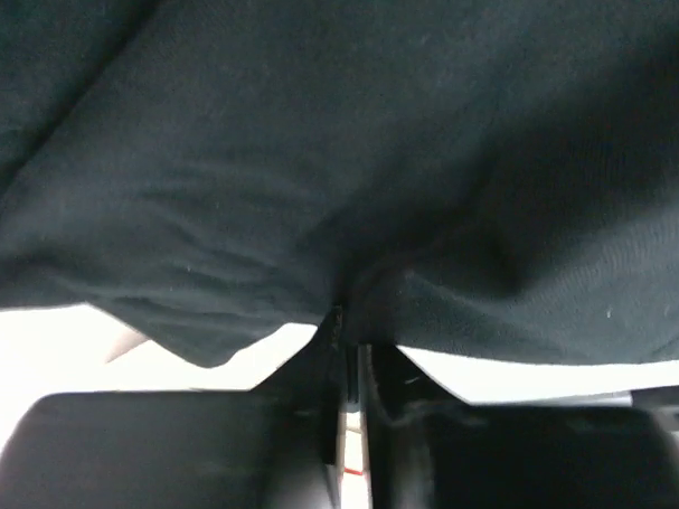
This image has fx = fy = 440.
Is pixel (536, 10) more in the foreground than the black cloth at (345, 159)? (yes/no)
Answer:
Yes
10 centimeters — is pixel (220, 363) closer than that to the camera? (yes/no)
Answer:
No
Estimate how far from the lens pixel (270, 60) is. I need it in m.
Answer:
Maybe 0.083 meters.
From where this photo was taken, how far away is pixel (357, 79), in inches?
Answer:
Pixel (357, 79) sits about 3.4 inches away.
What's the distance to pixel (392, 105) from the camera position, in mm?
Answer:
Estimated at 90 millimeters.
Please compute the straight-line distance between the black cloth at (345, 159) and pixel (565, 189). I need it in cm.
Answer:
Just about 5.0 centimeters.
